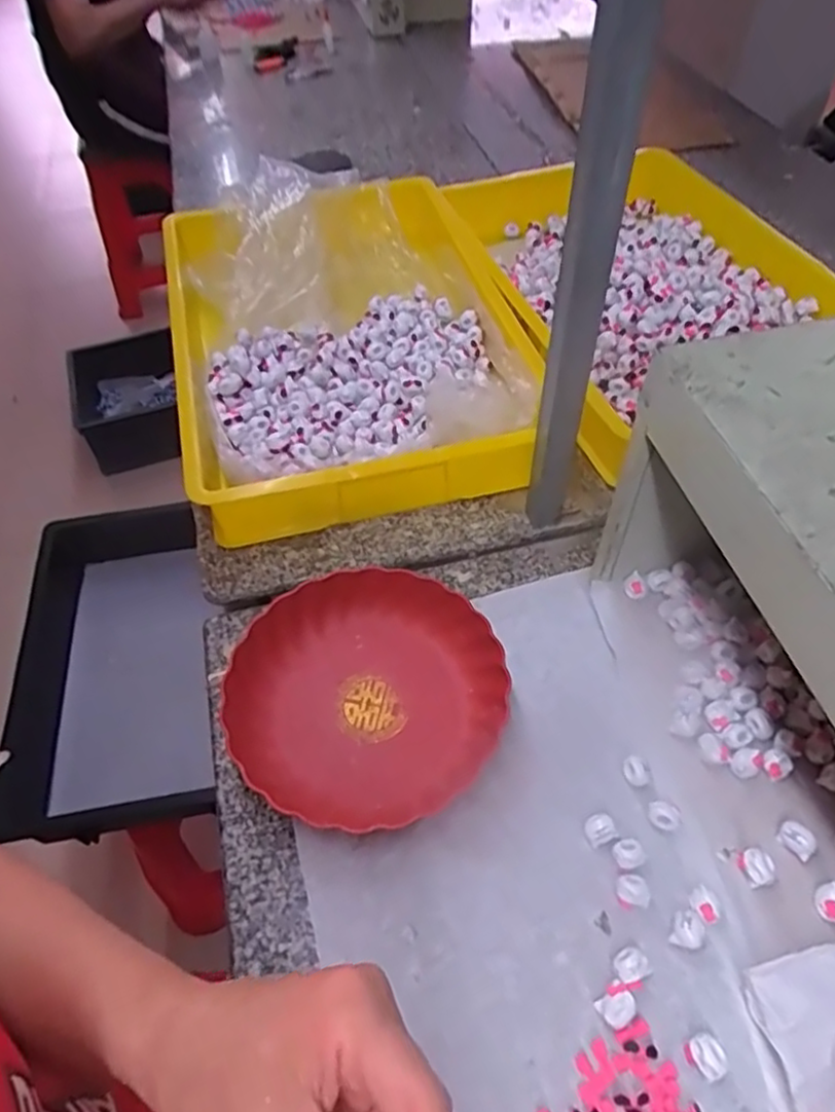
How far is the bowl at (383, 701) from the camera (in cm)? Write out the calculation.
Edge pixels: (220, 703), (509, 701)
Physical size ≈ 26.0 cm
Apparent size = √((509 - 220)² + (703 - 701)²) = 289 px
Focal length ≈ 680 px
Depth = focal length × physical size / apparent size = 680 × 26.0 / 289 = 61.2 cm
